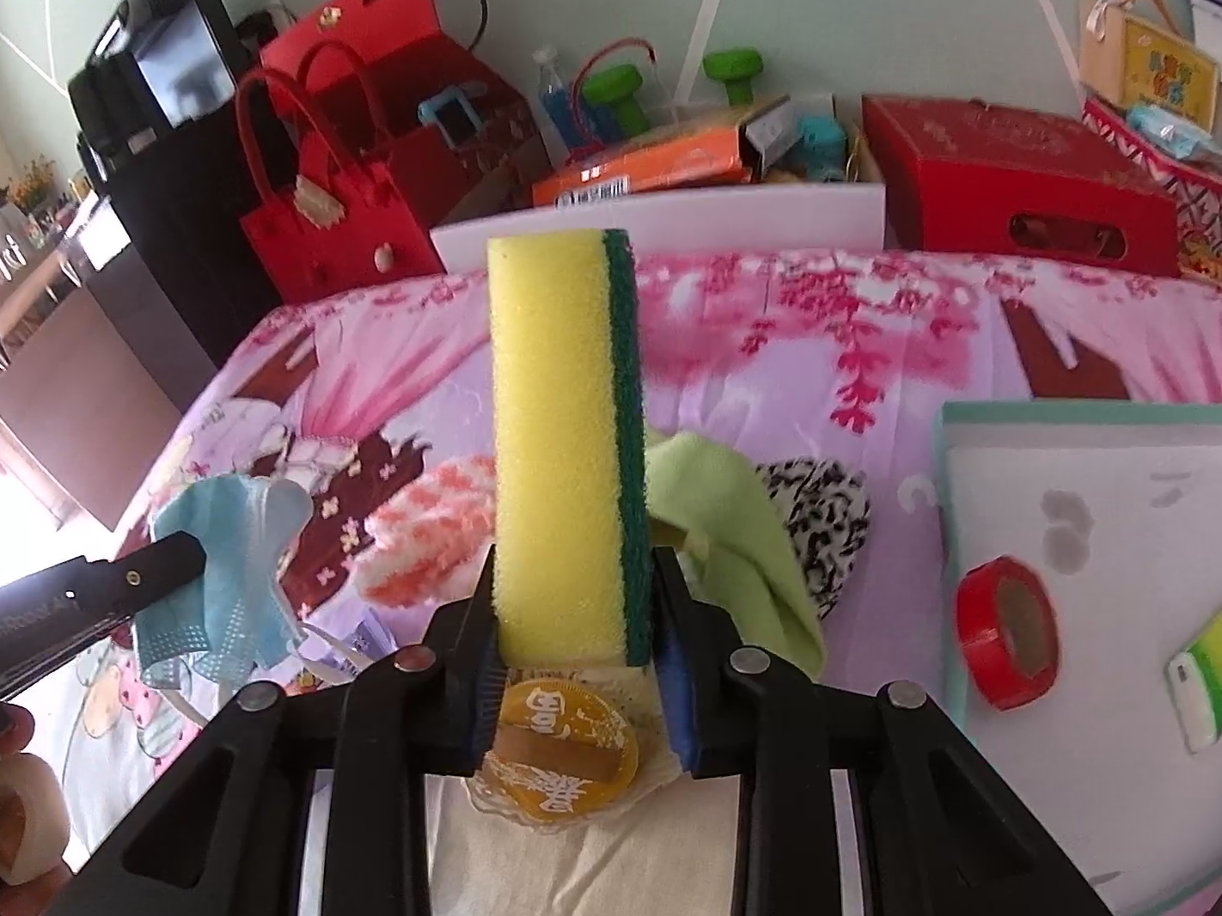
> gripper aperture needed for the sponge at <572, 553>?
2.8 cm, roughly.
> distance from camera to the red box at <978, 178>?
The camera is 31.4 cm from the red box at <978, 178>.
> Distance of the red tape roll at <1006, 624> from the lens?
Roughly 11.6 cm.
